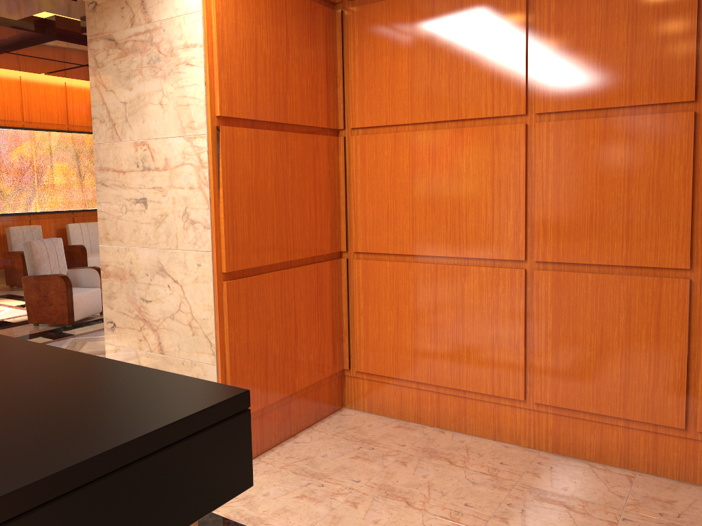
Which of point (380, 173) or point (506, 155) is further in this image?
point (380, 173)

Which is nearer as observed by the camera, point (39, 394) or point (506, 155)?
point (39, 394)

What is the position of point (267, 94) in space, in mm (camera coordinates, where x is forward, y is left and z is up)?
(3360, 464, 796)

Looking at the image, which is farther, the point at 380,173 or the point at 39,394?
the point at 380,173

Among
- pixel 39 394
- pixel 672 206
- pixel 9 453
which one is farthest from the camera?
pixel 672 206

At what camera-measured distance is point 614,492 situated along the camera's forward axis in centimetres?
297

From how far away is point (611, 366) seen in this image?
10.4ft

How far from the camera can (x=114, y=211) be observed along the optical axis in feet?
11.5

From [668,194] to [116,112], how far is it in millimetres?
2943

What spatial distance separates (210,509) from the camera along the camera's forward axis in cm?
107

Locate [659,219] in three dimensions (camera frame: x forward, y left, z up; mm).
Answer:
(2983, -1513, 94)

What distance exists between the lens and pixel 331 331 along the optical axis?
3.96m

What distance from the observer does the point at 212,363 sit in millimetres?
3178

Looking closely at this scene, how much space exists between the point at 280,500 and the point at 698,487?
6.78 feet

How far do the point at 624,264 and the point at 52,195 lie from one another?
10.0 m

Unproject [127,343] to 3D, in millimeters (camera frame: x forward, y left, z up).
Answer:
(3559, 1311, -614)

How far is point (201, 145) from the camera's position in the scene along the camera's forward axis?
3087 millimetres

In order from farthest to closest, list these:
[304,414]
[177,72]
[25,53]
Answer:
[25,53], [304,414], [177,72]

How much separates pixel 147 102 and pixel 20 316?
5391 millimetres

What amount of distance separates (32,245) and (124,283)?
4042 millimetres

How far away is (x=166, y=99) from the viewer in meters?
3.20

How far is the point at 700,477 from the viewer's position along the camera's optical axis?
9.88 ft

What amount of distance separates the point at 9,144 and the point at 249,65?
27.6ft
